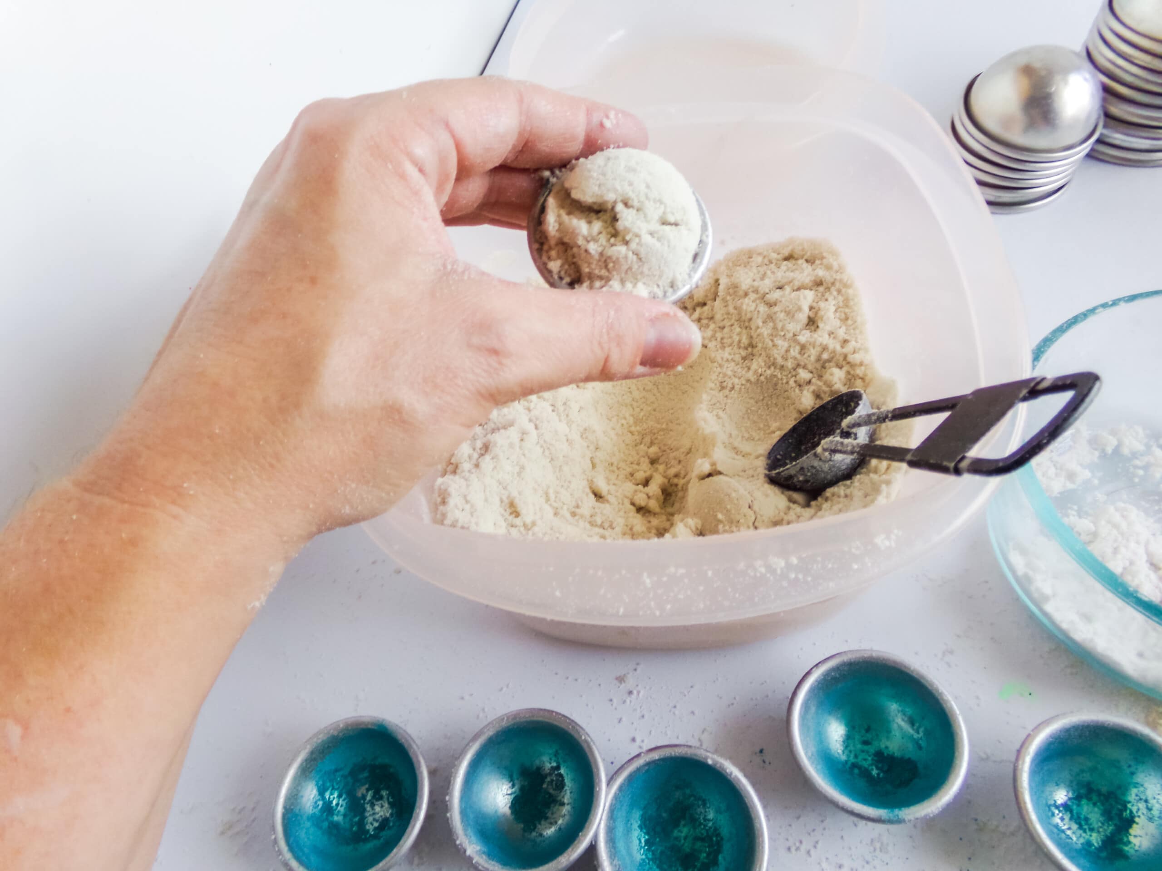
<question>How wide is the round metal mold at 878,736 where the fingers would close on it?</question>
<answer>0.057 m, roughly.</answer>
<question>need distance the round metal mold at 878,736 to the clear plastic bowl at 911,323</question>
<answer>Estimated: 0.145 m.</answer>
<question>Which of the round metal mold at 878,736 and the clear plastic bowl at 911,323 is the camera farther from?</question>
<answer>The clear plastic bowl is deeper.</answer>
